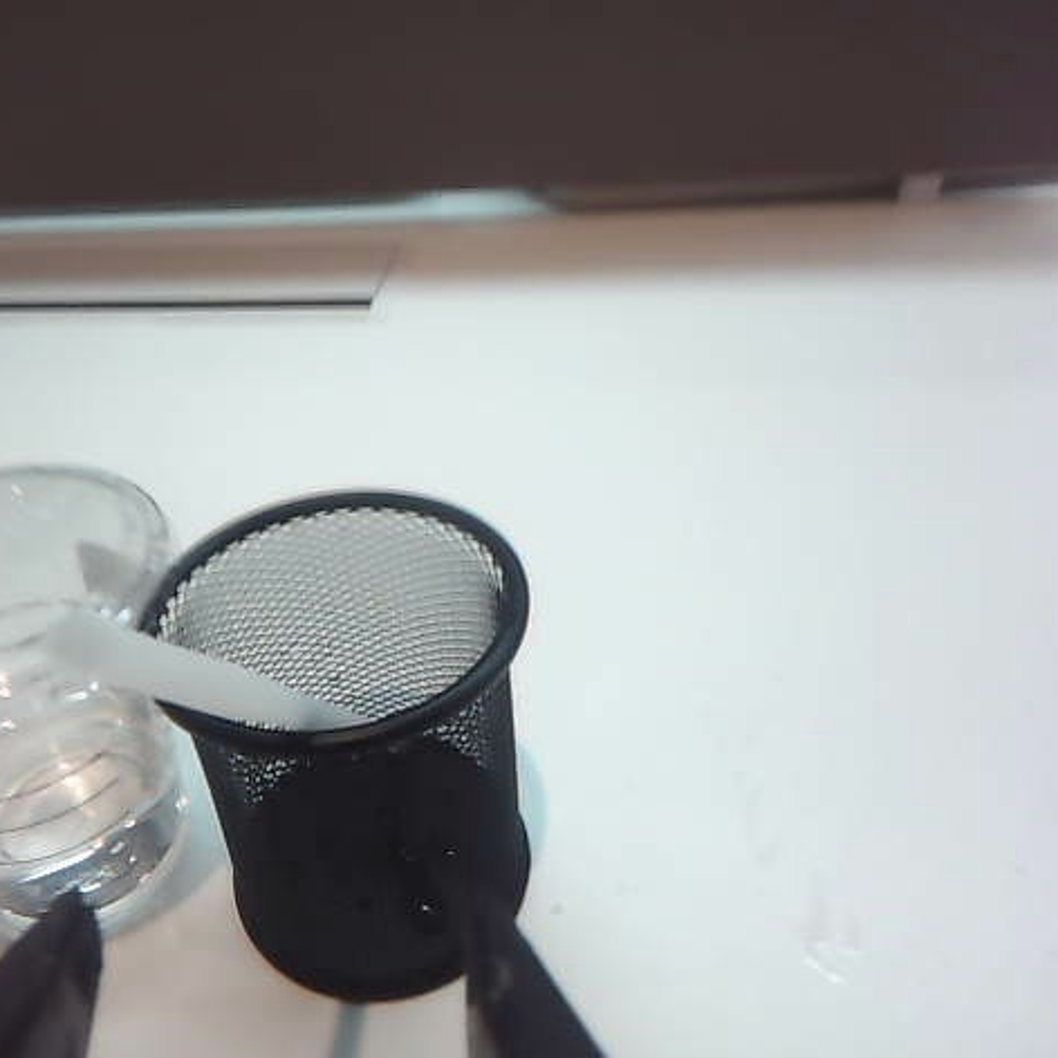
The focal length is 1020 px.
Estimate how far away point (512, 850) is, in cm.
27.4
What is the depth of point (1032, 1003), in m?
0.244
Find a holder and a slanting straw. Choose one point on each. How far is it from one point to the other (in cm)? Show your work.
Holder: at (359, 765), depth ~ 21.4 cm
Slanting straw: at (193, 669), depth ~ 22.3 cm
Offset in the image plane ~ 4.1 cm
Depth offset = 22.3 - 21.4 = 0.9 cm
Straight-line distance = sqrt(offset in the image plane**2 + depth offset**2) = sqrt(4.1**2 + 0.9**2) = 4.2 cm
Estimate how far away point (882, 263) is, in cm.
58.7
